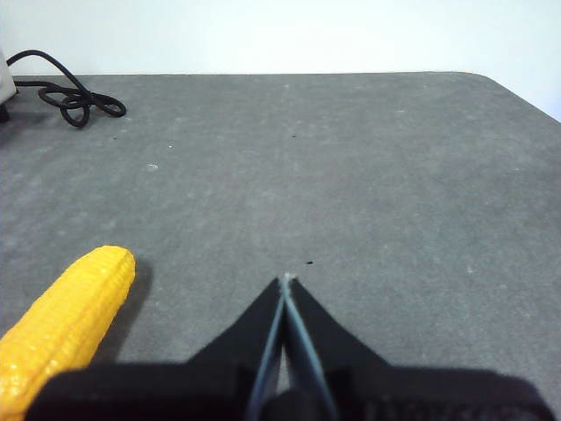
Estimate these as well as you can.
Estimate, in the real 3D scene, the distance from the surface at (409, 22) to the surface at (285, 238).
It comes to 54.2 centimetres.
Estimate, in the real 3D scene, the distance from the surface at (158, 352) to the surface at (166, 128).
It comes to 34.9 centimetres.
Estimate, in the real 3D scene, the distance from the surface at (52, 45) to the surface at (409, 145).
It comes to 62.2 centimetres.
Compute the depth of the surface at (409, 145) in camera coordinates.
About 49.0 centimetres.
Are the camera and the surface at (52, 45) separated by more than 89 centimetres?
No.
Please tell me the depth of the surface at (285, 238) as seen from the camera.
Roughly 34.0 centimetres.
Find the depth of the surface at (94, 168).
The surface at (94, 168) sits about 43.8 centimetres away.
